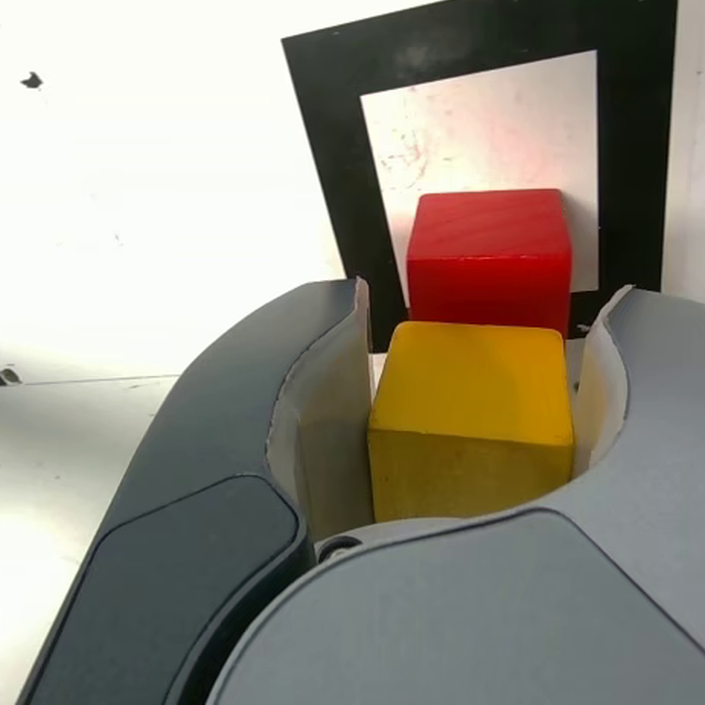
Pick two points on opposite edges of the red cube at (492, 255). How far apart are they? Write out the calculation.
Physical size ~ 4.0 cm
Endpoints: (408, 248), (572, 263)
Size in pixels = sqrt((572 - 408)**2 + (263 - 248)**2) = 165 px
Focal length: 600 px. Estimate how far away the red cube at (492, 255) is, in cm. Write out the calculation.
Depth = focal length * physical size / size in pixels = 600 * 4.0 / 165 = 14.5 cm
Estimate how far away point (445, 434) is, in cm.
11.3
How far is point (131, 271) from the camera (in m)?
0.214
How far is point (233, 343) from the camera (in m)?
0.100
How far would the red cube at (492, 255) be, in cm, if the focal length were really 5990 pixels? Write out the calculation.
Depth = focal length * physical size / size in pixels = 5990 * 4.0 / 165 = 145.2 cm
